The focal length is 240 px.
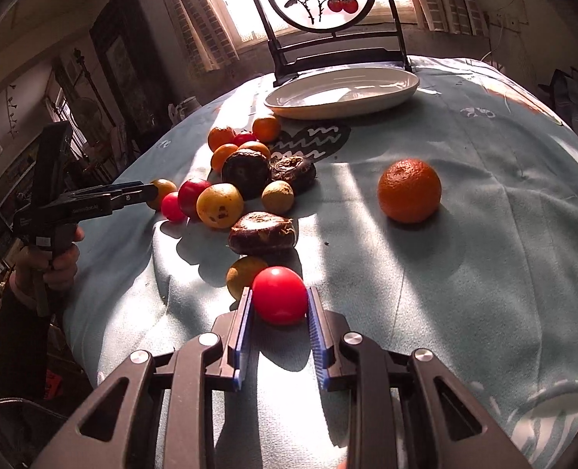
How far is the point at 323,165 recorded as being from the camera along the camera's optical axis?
0.735 ft

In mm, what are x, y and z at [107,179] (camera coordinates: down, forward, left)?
(-719, 2357, 2360)

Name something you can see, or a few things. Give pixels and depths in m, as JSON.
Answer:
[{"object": "small yellow-brown fruit", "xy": [243, 273], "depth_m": 0.131}, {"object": "lone orange", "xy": [408, 190], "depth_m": 0.128}, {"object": "wrinkled dark fruit", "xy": [263, 233], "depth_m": 0.138}, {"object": "small red fruit", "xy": [280, 295], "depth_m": 0.105}]

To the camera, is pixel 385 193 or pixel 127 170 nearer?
pixel 385 193

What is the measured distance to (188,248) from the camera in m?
0.20

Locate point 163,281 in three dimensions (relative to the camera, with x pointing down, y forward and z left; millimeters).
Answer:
(36, 160, 95)

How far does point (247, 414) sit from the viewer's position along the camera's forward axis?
0.08m

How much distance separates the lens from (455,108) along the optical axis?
224 millimetres

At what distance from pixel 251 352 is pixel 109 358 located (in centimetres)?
11.5

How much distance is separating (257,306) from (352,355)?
0.05m

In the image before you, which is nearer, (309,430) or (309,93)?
(309,430)

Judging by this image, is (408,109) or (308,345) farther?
(408,109)

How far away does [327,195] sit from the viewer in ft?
0.62

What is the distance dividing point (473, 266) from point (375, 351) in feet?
0.28

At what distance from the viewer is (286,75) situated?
570 millimetres

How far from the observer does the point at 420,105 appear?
0.843 ft

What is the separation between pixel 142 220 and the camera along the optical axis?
268 mm

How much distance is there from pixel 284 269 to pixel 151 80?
188.6 cm
